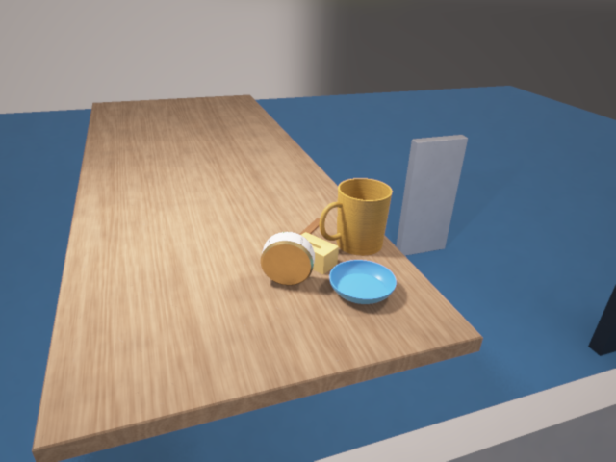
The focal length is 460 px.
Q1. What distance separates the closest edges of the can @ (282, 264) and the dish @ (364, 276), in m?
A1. 0.029 m

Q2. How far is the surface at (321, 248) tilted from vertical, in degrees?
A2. 86 degrees

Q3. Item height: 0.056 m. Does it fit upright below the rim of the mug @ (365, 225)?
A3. yes

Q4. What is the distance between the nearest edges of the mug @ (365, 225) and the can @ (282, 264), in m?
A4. 0.070 m

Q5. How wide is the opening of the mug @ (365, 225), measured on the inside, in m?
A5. 0.090 m

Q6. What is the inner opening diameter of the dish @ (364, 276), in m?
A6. 0.103 m

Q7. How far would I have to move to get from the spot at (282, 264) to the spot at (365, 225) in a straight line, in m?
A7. 0.170 m

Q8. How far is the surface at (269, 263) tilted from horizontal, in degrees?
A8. 90 degrees

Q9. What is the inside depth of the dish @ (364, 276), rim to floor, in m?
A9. 0.019 m

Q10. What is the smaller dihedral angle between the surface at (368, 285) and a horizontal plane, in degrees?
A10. 0 degrees

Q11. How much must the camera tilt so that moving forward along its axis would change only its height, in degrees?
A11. 60 degrees

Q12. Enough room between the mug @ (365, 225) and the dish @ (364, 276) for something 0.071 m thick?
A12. no

